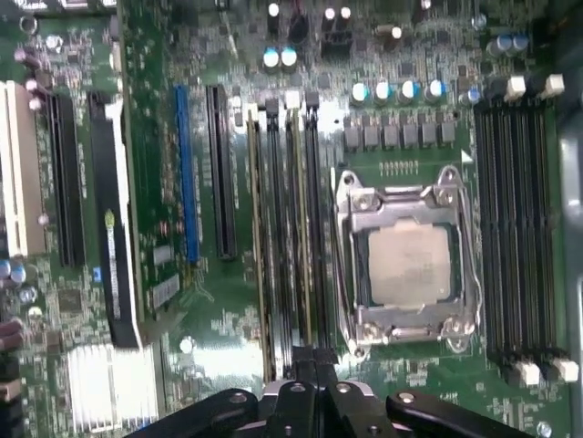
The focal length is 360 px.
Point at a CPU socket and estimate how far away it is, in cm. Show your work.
Position in the image: (410, 265)
Edges: (404, 186), (409, 340)
Span in pixels = √((409 − 404)² + (340 − 186)²) = 154 px
Physical span ≈ 8.3 cm
Distance from the camera = focal length × physical span / span in pixels = 360 × 8.3 / 154 = 19.4 cm
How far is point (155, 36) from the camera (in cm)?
15.2
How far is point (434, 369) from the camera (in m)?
0.199
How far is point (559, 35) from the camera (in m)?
0.191
